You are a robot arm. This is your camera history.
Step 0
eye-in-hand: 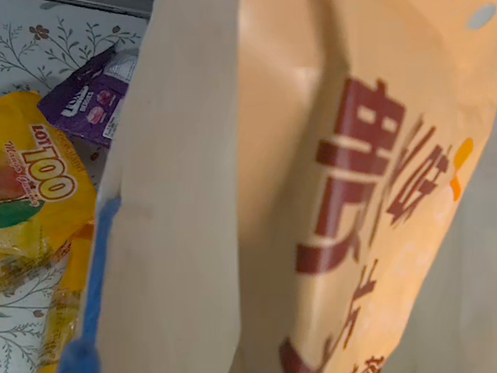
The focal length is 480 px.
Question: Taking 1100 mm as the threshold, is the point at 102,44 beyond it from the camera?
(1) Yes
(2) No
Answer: (2) No

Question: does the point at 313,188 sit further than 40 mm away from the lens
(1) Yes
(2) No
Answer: (1) Yes

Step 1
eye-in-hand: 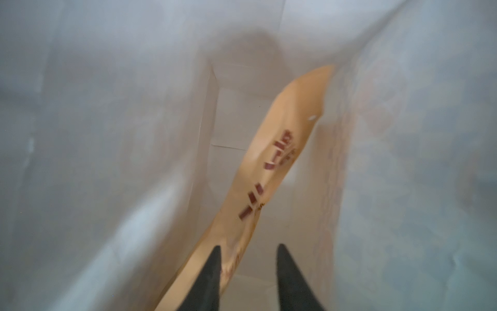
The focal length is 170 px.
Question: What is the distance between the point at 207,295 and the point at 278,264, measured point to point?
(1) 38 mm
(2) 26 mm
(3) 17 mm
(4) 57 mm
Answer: (1) 38 mm

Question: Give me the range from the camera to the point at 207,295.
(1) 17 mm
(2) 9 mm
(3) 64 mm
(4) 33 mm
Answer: (3) 64 mm

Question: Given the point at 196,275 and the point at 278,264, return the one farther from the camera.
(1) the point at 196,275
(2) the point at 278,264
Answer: (1) the point at 196,275

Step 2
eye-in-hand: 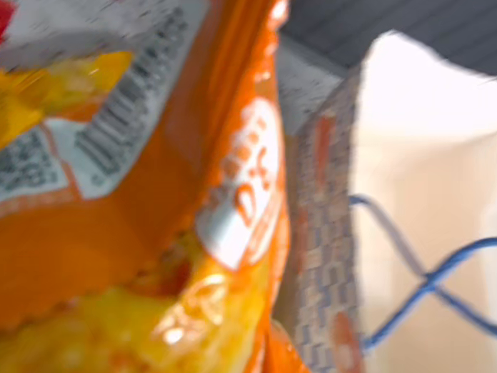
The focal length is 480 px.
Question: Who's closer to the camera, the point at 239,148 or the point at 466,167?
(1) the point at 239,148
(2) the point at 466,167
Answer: (1) the point at 239,148

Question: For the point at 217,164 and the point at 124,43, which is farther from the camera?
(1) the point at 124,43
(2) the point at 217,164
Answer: (1) the point at 124,43

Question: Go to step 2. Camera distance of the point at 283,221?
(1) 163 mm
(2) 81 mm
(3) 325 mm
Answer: (2) 81 mm

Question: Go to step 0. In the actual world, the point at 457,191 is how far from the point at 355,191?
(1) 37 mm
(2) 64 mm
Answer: (2) 64 mm

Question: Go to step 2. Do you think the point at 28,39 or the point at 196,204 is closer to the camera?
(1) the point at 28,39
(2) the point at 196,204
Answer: (2) the point at 196,204

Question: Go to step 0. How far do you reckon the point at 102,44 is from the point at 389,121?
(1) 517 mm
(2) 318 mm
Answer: (1) 517 mm

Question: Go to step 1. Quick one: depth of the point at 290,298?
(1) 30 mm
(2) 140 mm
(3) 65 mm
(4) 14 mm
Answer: (3) 65 mm

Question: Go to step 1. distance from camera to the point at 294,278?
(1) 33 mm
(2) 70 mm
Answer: (2) 70 mm

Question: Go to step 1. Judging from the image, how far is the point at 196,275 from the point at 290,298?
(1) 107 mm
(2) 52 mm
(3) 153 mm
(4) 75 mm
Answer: (4) 75 mm

